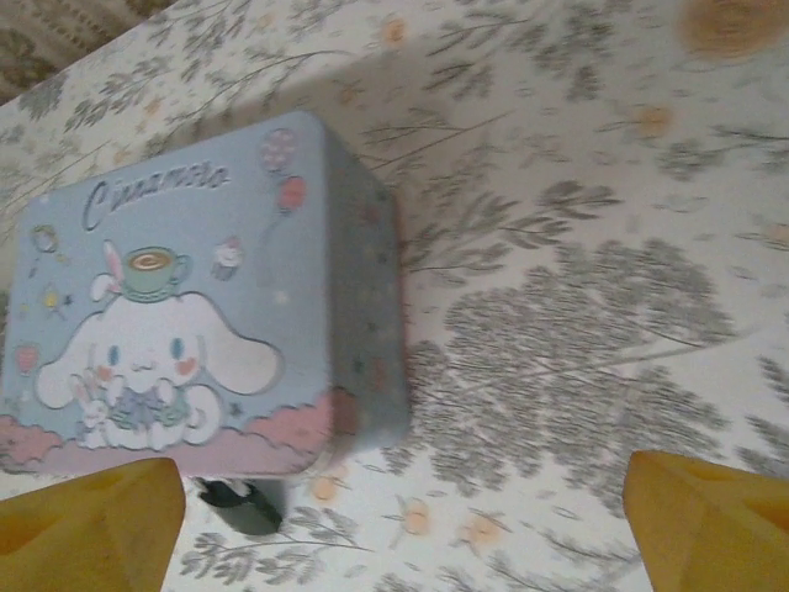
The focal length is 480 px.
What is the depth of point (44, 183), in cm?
36.0
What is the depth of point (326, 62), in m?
0.274
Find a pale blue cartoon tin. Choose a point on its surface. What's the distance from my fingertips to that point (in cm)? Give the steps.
Where the fingertips would meet: pixel (404, 479), depth: about 9.3 cm
Pale blue cartoon tin: pixel (206, 320), depth: about 17.7 cm
Forward = object depth - fingertip depth = 17.7 - 9.3 = 8.4 cm
Right of the fingertips: about -7.2 cm
Down from the fingertips: about -2.7 cm
Straight-line distance = sqrt(forward^2 + right^2 + down^2) = sqrt(8.4^2 + (-7.2)^2 + (-2.7)^2) = 11.4 cm
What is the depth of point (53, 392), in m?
0.203
